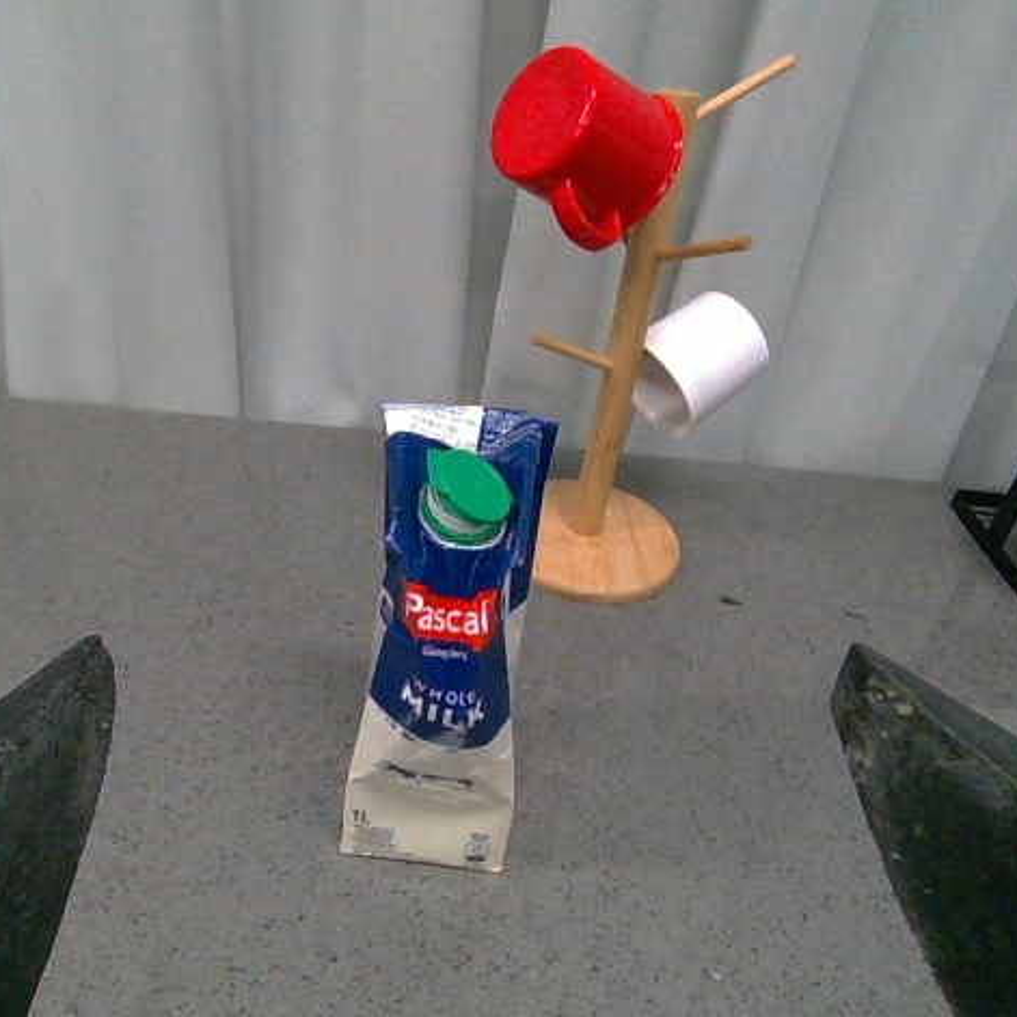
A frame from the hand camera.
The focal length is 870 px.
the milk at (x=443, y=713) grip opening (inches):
2
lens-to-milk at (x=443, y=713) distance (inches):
12
